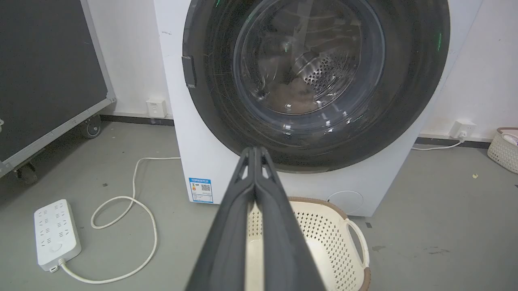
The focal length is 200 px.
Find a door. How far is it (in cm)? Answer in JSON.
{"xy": [218, 101], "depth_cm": 44.4}
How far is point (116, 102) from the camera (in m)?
1.124
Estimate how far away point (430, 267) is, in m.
0.546
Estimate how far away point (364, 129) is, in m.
0.439
